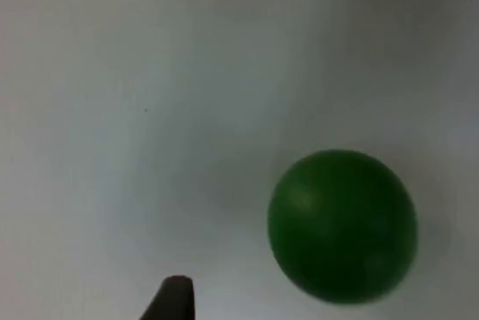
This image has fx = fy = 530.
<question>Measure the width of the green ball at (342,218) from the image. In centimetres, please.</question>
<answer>4.2 cm.</answer>
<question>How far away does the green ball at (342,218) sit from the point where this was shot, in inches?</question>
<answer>5.6 in.</answer>
